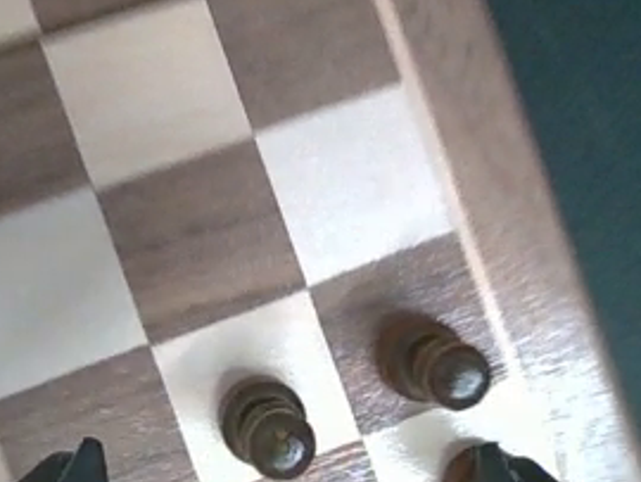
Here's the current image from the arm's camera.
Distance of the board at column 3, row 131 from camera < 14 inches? yep
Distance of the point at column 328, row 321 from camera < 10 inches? yep
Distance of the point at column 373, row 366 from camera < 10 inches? yep
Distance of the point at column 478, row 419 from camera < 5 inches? nope
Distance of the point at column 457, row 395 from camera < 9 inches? yep
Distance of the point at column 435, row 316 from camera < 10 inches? yep
